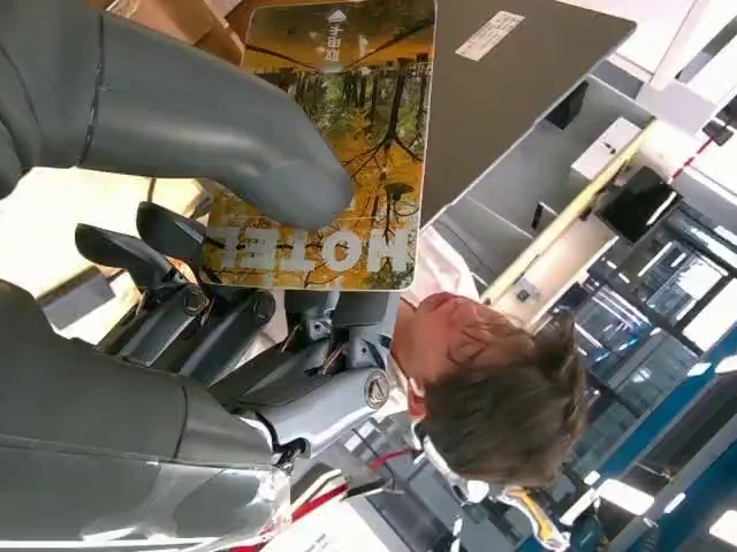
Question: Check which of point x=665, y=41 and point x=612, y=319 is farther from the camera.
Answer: Point x=612, y=319.

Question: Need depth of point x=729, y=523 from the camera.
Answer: 2.90 metres.

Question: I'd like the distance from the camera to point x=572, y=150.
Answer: 2.86 metres.

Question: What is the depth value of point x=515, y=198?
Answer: 2.87 metres.

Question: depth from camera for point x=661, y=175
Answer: 2.93 metres.

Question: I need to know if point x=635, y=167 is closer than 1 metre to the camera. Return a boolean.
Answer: False

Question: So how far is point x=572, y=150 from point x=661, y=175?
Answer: 0.55 metres.

